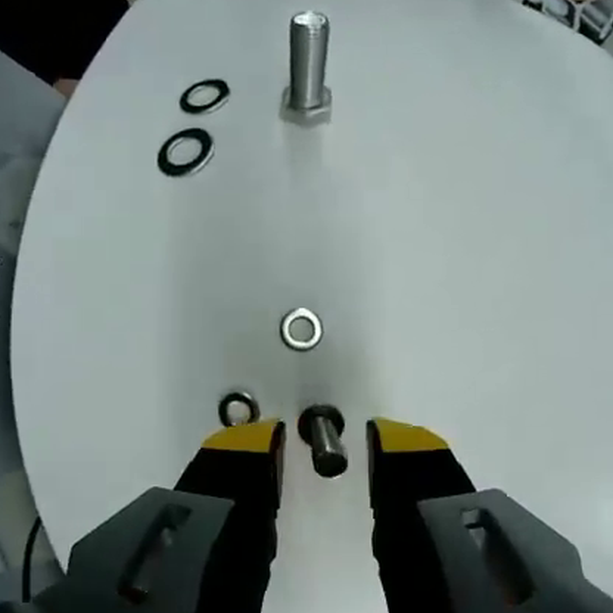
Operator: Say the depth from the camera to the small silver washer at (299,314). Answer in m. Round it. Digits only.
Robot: 0.14
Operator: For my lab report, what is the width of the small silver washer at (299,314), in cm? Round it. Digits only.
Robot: 2
